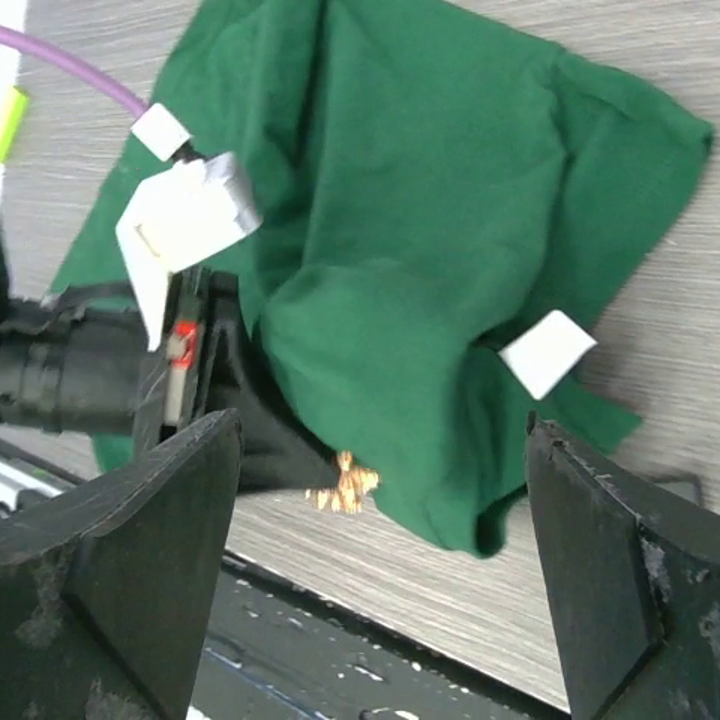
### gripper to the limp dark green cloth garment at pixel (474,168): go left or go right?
Right.

